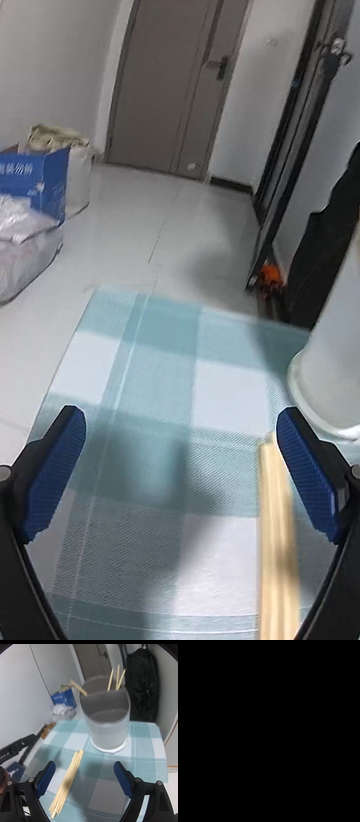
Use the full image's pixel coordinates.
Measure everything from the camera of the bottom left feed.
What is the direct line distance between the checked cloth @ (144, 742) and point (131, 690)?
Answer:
26.9 cm.
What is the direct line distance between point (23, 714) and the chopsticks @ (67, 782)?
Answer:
106.0 cm.
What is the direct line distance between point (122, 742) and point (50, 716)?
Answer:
124.9 cm.
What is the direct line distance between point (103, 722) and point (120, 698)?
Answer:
8.1 cm.
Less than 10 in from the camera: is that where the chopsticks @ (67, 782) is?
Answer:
Yes.
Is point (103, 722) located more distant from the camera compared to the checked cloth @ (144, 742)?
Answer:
No.
